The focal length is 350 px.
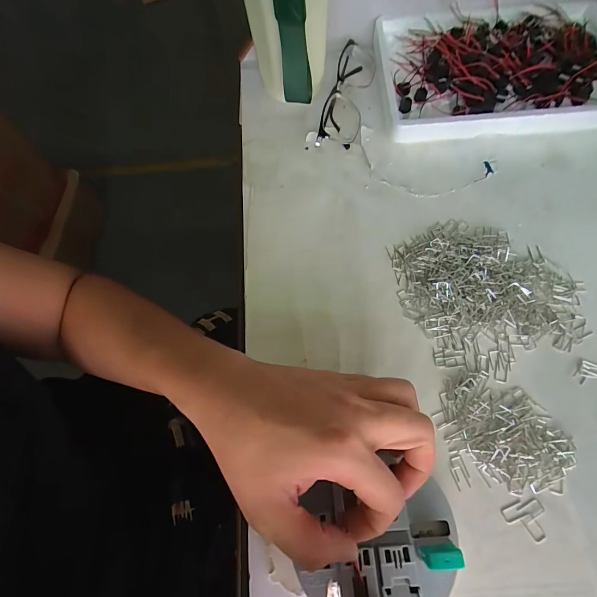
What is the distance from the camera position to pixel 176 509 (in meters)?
0.34

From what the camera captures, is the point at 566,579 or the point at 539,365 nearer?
the point at 566,579

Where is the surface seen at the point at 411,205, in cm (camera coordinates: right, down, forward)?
(10.7, -8.8, 32.9)

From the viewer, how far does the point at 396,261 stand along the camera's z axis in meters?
0.31

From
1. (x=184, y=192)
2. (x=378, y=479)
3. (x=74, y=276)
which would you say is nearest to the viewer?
(x=378, y=479)

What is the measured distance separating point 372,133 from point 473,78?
0.344ft

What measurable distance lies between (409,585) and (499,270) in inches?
9.20

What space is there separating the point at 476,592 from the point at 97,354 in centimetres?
31.5

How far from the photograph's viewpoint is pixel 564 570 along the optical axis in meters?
0.22

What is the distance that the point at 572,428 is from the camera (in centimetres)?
24.8

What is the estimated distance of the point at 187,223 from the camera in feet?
4.28

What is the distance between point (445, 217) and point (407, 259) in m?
0.06

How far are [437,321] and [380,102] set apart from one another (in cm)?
24.4

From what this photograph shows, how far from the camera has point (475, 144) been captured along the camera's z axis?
1.133 feet

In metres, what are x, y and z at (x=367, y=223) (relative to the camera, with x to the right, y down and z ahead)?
(0.064, -0.070, 0.323)

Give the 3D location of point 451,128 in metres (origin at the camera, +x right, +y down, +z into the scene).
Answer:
(0.149, -0.165, 0.339)

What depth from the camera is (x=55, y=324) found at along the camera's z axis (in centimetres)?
29.1

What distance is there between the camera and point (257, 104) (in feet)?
1.27

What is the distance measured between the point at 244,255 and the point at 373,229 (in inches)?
4.72

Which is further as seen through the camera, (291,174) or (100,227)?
(100,227)

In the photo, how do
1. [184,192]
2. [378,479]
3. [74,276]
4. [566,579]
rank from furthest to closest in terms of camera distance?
[184,192]
[74,276]
[566,579]
[378,479]

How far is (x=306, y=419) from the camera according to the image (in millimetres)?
187

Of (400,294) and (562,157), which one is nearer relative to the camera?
(400,294)
